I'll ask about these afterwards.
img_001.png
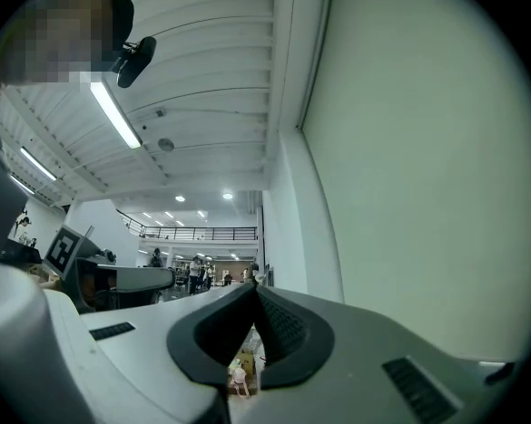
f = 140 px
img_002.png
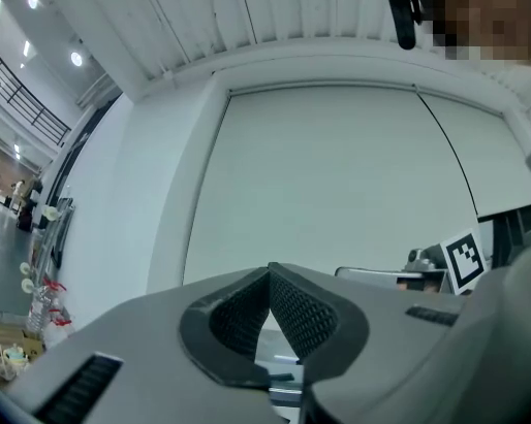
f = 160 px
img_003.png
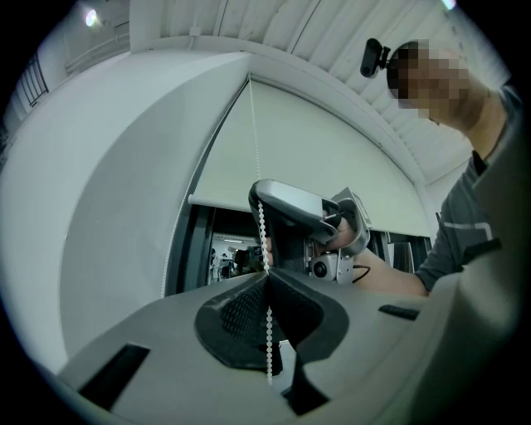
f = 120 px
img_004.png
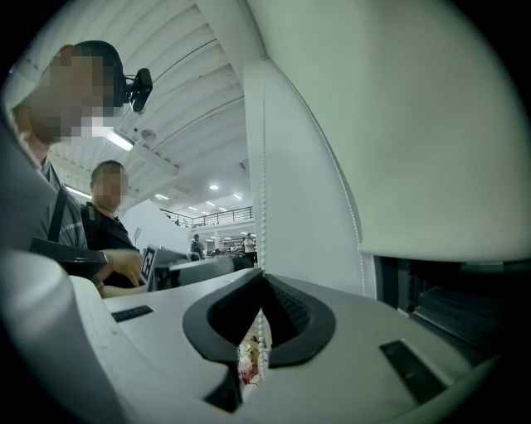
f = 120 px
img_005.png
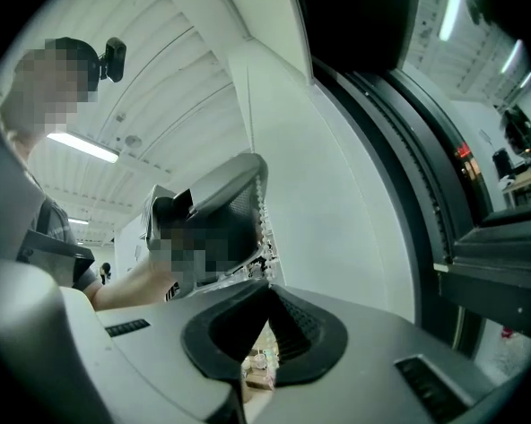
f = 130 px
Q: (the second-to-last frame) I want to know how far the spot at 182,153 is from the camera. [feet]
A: ~5.9 feet.
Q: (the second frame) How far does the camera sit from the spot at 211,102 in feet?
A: ~3.0 feet.
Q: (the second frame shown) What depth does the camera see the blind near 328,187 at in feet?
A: ~2.3 feet.
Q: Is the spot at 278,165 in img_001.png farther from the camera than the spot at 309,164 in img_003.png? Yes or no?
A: Yes.
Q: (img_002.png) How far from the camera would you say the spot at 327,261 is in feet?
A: ~2.0 feet.
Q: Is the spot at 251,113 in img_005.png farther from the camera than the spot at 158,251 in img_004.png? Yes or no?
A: Yes.
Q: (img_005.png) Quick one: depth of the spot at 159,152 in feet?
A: ~5.4 feet.
